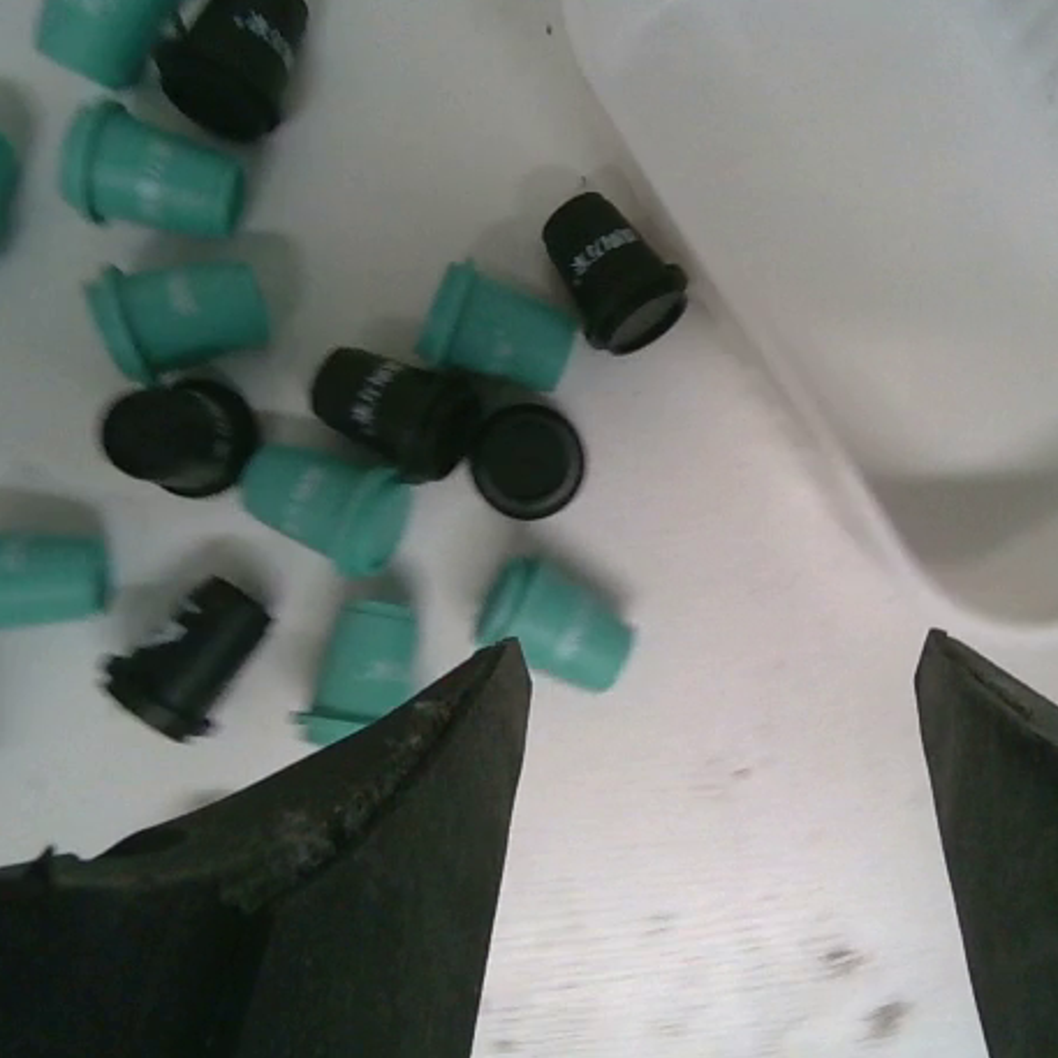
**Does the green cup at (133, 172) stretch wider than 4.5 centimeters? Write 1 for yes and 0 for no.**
0

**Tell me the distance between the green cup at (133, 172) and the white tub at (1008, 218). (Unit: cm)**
approximately 27.2 centimeters

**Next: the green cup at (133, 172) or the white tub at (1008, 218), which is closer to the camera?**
the green cup

